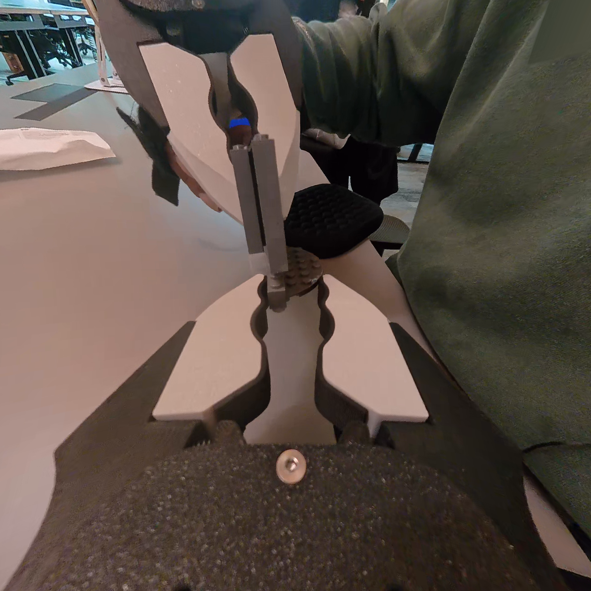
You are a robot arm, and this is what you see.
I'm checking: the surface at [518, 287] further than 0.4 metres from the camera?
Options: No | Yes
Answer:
No
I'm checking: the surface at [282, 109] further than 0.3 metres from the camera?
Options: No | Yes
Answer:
No
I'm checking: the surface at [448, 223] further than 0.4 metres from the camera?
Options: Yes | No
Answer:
No
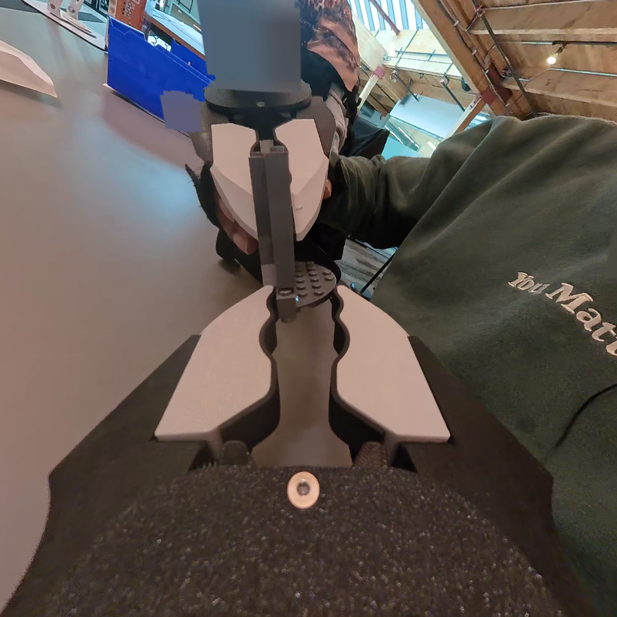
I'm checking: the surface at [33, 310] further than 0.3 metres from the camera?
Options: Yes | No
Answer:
No
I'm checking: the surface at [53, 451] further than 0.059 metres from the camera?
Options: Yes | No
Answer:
Yes
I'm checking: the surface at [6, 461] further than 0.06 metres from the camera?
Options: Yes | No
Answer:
Yes
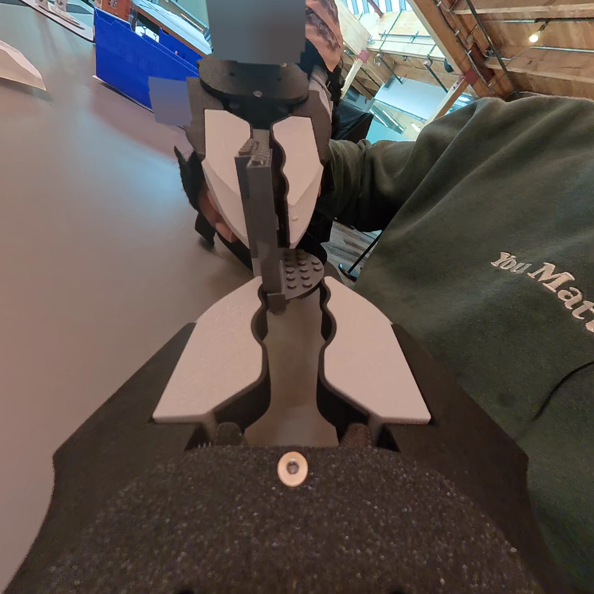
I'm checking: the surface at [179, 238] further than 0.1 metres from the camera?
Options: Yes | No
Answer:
Yes
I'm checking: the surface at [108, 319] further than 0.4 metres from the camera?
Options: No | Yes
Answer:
No
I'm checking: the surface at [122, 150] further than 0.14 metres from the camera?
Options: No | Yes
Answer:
Yes
